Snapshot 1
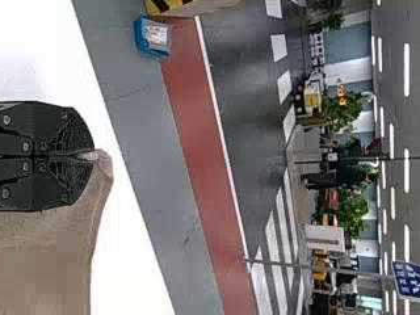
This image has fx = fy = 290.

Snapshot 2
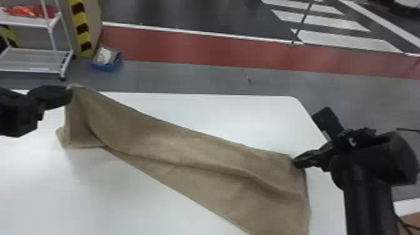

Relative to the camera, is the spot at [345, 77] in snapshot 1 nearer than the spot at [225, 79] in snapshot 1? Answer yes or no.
No
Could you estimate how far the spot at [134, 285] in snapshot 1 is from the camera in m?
The spot at [134, 285] in snapshot 1 sits about 0.54 m away.
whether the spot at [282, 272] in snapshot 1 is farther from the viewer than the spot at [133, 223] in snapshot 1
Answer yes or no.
Yes
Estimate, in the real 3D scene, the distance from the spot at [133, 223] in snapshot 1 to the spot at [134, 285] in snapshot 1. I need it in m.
About 0.12 m.
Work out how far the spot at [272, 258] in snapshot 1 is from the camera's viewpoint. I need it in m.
The camera is 4.83 m from the spot at [272, 258] in snapshot 1.
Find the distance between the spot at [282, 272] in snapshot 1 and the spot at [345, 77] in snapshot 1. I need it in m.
Close to 10.67 m.
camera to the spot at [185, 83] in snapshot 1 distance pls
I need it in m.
Depth: 2.48 m.
